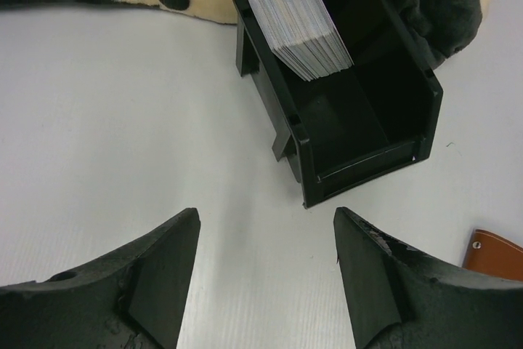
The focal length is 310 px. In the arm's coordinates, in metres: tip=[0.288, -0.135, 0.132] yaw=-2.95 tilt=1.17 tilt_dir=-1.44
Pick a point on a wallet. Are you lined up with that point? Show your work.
Wallet: pixel (497, 258)
Going straight down, the gripper lands at: (250, 237)
Gap right in the image: about 0.215 m
Gap up in the image: about -0.020 m
Image right, in the arm's axes = (cos(yaw), sin(yaw)) = (cos(-2.95), sin(-2.95)) = (-0.982, -0.190)
Image up, in the arm's axes = (-sin(yaw), cos(yaw)) = (0.190, -0.982)
Move = gap right * image right + gap up * image up = 0.215 * (-0.982, -0.190) + (-0.020) * (0.190, -0.982) = (-0.215, -0.021) m
Target = tip + move = (0.288, -0.135) + (-0.215, -0.021) = (0.073, -0.156) m
Length of the move = sqrt((-0.215)^2 + (-0.021)^2) = 0.216 m
Lined up (within 0.02 m)? 0.216 >= 0.02, so no
